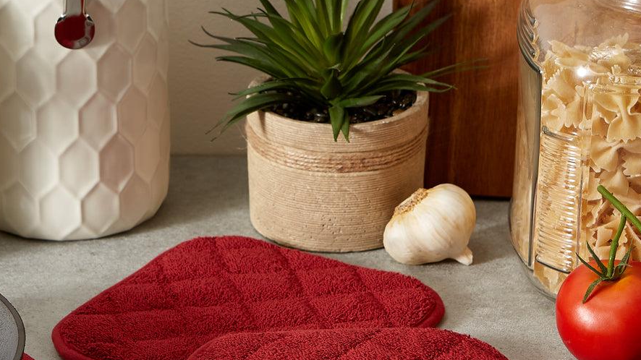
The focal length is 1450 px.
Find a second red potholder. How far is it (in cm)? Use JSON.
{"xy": [228, 303], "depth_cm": 91.5}
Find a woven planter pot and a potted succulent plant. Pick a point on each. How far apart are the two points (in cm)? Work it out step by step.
Woven planter pot: at (333, 177), depth ~ 95.0 cm
Potted succulent plant: at (329, 100), depth ~ 95.5 cm
Difference in the image plane ~ 5.1 cm
Depth difference = 95.5 - 95.0 = 0.5 cm
Straight-line distance = sqrt(difference in the image plane**2 + depth difference**2) = sqrt(5.1**2 + 0.5**2) = 5.1 cm
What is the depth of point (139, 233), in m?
1.009
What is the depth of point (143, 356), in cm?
85.7
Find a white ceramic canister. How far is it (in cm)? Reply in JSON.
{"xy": [64, 55], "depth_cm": 92.4}
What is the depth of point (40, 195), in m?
0.968
